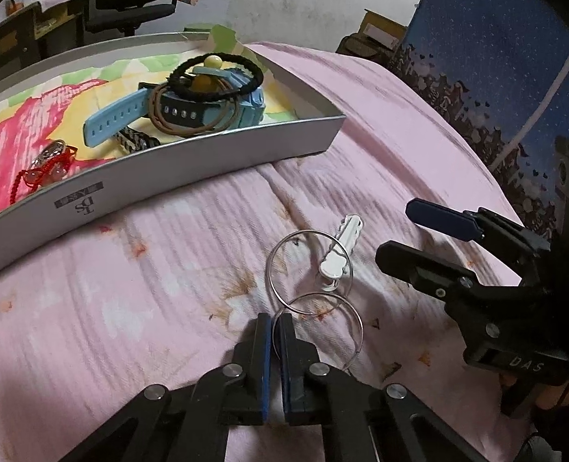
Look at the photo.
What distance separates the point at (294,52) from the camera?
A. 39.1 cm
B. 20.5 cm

A

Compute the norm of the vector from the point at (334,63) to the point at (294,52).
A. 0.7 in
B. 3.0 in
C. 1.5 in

B

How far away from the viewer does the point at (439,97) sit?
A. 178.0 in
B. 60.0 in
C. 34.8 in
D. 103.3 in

C

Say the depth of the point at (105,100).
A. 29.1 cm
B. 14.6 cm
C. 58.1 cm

B

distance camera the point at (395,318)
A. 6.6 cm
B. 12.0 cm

B

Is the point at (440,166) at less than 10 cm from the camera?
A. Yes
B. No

B

